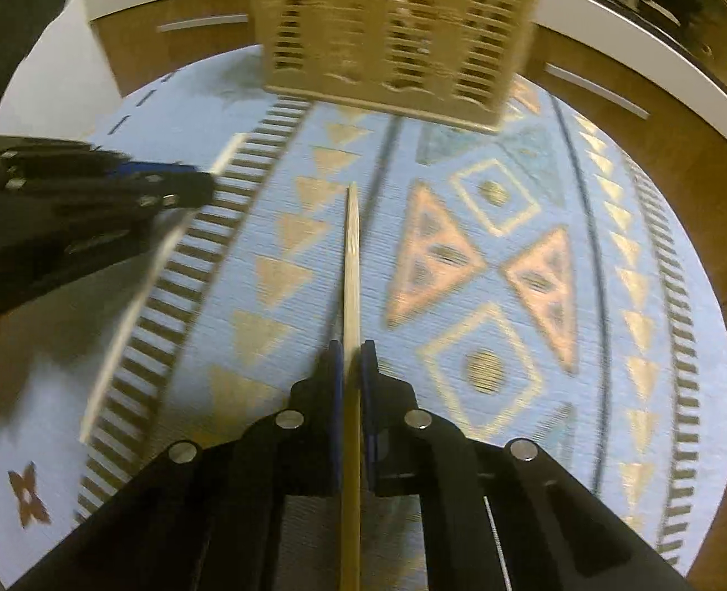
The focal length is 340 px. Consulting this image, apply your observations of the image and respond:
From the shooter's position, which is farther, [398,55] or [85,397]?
[398,55]

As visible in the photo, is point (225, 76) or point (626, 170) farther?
point (225, 76)

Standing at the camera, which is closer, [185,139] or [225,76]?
[185,139]

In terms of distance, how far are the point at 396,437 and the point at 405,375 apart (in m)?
0.055

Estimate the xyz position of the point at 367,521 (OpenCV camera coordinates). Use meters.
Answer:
(0.002, 0.084, 0.106)

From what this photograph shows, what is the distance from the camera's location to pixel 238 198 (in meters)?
0.171

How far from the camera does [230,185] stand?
17.5 centimetres

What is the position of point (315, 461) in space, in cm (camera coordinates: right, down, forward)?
(-1.1, 3.9, 7.3)

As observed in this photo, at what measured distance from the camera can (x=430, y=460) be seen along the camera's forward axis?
0.230 feet

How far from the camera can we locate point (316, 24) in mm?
163

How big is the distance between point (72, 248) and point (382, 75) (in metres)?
0.199

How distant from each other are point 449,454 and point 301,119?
213 millimetres

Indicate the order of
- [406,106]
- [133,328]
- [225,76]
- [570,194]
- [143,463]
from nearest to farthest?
[143,463], [133,328], [570,194], [406,106], [225,76]

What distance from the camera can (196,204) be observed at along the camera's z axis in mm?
154

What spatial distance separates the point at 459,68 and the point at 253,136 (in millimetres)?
139

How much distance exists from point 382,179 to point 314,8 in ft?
0.397

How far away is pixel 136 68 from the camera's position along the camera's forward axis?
34.9cm

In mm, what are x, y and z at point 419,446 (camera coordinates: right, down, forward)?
(13, 36, 75)

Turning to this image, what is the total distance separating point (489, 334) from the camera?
141 mm

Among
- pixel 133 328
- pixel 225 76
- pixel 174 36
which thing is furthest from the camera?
pixel 174 36

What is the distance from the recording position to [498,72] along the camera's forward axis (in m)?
0.164

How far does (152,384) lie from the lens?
124 millimetres

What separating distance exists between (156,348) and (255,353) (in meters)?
0.048
